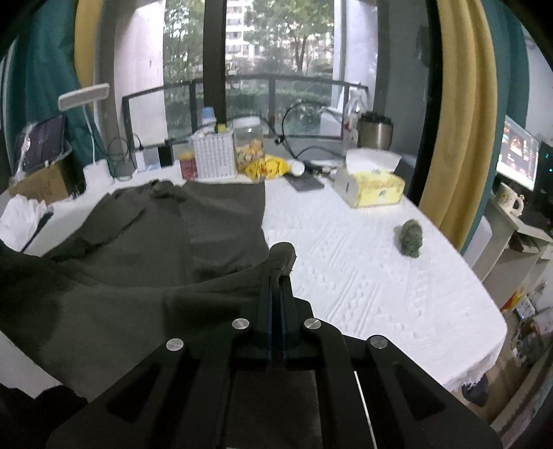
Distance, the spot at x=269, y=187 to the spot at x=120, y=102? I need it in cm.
207.3 centimeters
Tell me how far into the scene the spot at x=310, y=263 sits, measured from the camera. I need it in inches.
10.4 inches
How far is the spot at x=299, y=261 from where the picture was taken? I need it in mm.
268 millimeters
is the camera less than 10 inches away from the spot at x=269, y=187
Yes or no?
No
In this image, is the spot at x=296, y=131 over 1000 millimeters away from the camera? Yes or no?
No
